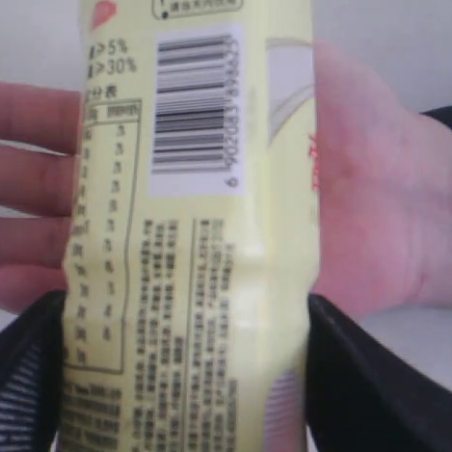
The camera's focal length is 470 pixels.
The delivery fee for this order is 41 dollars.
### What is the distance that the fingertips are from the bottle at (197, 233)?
4.3 cm.

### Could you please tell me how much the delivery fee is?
41 dollars.

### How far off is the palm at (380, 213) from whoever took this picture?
14.2 cm.

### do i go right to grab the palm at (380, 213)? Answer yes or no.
Yes.

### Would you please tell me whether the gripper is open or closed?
Open, with its fingers apart around the item.

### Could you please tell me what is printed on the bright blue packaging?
The packaging is pale yellow, not blue.

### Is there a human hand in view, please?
Yes, there is.

